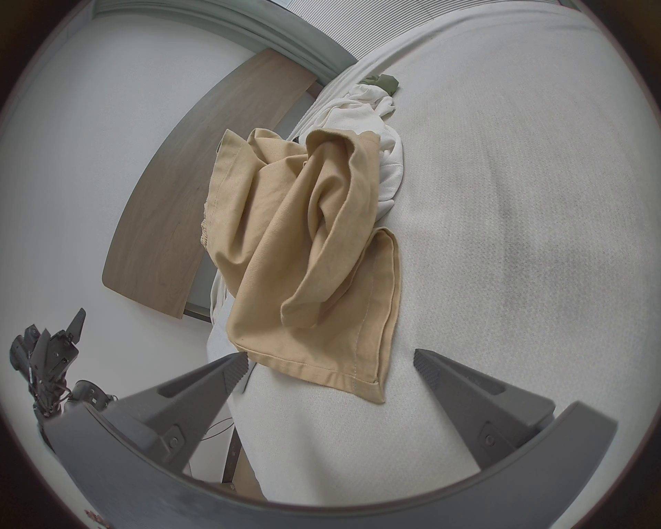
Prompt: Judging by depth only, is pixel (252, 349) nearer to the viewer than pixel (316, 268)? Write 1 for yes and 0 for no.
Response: 0

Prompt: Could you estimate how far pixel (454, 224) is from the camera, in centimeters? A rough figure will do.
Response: 9 cm

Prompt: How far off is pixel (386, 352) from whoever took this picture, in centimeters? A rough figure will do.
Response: 9 cm

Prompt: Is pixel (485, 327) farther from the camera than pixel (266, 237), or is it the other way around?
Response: pixel (266, 237)

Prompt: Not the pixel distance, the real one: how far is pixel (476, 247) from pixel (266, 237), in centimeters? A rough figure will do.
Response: 13 cm

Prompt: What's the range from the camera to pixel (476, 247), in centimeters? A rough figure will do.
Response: 8 cm

